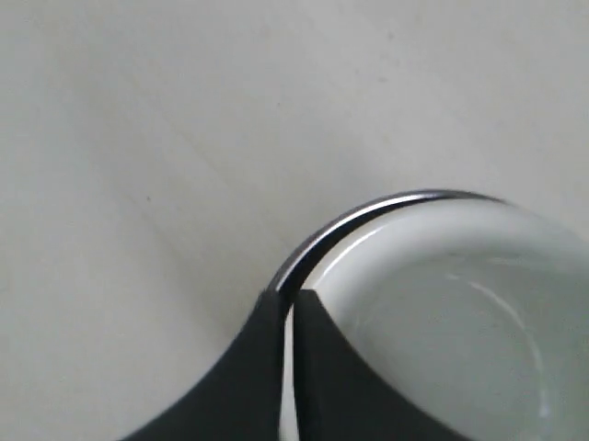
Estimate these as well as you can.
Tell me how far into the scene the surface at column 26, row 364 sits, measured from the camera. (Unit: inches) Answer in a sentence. The surface at column 26, row 364 appears at a camera distance of 8.4 inches.
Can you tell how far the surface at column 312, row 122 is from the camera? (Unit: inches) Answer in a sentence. The distance between the lens and the surface at column 312, row 122 is 9.9 inches.
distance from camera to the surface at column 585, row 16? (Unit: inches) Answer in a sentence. In camera coordinates, the surface at column 585, row 16 has a depth of 10.9 inches.
